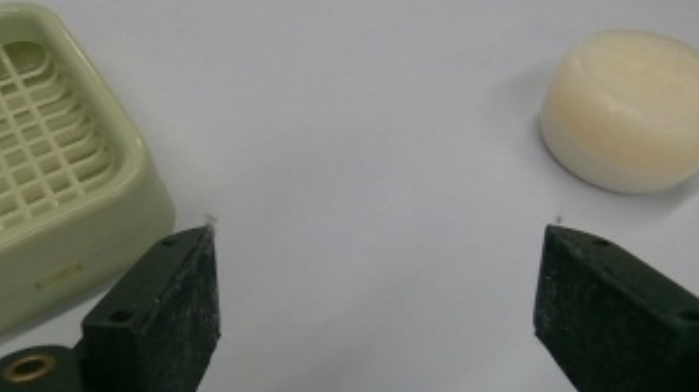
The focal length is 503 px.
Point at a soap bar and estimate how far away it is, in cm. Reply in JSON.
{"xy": [639, 109], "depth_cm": 17.8}
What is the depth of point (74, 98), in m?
0.187
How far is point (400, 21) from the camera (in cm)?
26.1
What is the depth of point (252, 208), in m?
0.187
